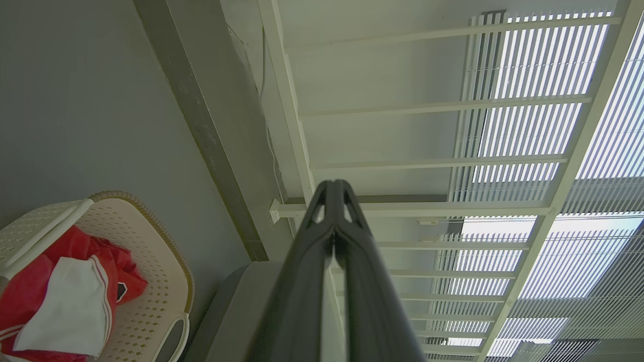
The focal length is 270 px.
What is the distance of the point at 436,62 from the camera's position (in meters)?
0.851

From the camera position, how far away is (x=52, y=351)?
31.9 cm

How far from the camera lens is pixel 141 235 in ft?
1.365

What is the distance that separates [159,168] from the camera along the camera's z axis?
1.893ft

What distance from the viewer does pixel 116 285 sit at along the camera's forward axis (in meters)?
0.423

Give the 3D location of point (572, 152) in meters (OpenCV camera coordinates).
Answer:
(0.734, -0.082, 0.743)

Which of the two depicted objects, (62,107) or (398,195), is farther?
(398,195)

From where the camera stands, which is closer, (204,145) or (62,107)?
(62,107)

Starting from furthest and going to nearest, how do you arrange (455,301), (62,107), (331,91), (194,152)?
(455,301)
(331,91)
(194,152)
(62,107)

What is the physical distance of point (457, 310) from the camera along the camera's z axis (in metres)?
1.306

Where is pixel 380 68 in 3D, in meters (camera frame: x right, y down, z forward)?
(0.198, -0.381, 0.886)

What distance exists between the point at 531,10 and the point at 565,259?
42.57 inches

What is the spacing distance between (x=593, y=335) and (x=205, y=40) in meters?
2.441

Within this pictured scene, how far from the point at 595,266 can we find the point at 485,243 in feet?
2.154

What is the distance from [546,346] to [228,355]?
2006 mm

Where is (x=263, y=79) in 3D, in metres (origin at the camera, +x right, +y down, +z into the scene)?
(-0.194, -0.339, 0.879)

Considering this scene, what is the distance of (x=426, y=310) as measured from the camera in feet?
4.391

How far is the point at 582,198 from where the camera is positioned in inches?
39.94

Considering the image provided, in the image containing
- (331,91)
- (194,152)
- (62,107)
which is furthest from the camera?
(331,91)

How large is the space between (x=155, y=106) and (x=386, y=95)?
714 millimetres

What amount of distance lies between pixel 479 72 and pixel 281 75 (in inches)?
23.82

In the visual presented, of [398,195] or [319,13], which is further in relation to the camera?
[398,195]

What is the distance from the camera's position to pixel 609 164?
94.2cm
